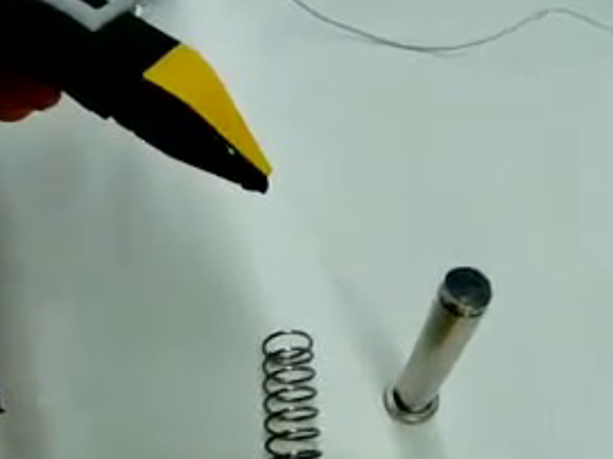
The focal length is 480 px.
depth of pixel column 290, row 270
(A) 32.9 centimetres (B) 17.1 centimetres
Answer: (B) 17.1 centimetres
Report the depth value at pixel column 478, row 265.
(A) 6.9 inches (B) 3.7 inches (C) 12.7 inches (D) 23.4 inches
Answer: (A) 6.9 inches
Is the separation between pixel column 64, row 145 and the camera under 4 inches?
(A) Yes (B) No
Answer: (B) No
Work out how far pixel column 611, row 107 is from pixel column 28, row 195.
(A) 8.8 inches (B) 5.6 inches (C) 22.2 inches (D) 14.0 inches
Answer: (D) 14.0 inches
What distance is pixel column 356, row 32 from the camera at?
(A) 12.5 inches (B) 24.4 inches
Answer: (A) 12.5 inches
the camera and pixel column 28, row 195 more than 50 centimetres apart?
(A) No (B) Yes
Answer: (A) No
